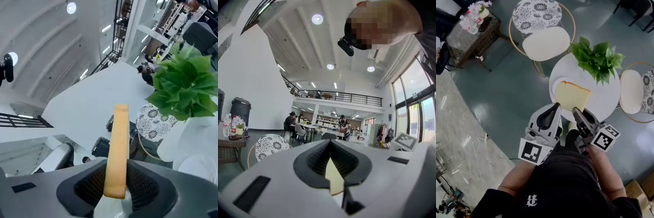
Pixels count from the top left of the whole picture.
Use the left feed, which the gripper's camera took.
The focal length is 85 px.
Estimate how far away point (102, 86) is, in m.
3.222
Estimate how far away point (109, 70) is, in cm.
339.9
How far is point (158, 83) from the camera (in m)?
0.195
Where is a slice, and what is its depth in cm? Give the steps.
Pixel: (117, 143)
Opposite edges: (109, 150), (129, 152)
Span in pixels = √((129 - 109)² + (152 - 150)²) = 20 px
Actual span ≈ 2.5 cm
Depth = focal length · actual span / span in pixels = 85 · 2.5 / 20 = 10.6 cm
